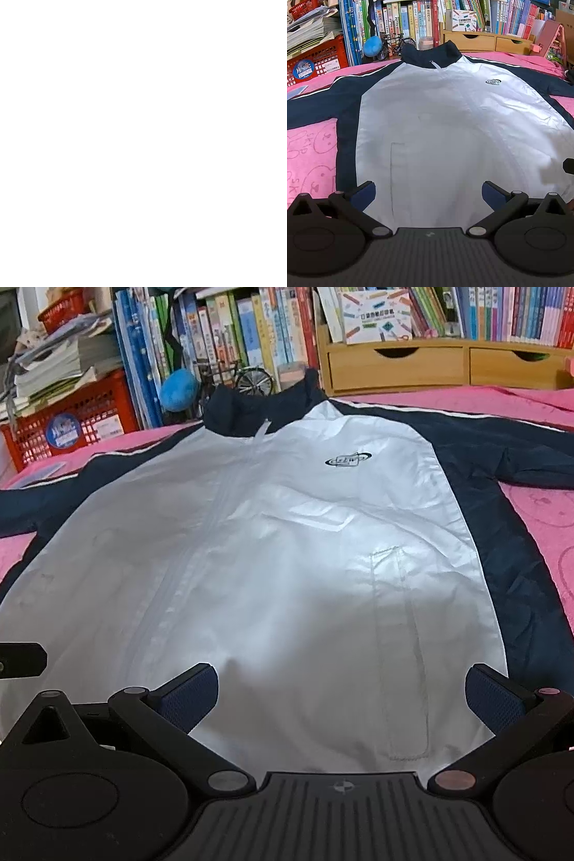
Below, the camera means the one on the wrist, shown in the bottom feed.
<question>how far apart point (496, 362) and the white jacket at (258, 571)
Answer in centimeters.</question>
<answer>57 cm</answer>
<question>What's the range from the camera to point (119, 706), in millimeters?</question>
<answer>83 mm</answer>
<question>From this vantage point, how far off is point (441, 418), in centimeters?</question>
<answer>39 cm</answer>
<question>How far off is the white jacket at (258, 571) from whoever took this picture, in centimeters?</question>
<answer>24 cm</answer>
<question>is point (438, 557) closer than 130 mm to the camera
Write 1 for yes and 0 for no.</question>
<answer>0</answer>
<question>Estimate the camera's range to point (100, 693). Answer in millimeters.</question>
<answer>186 mm</answer>
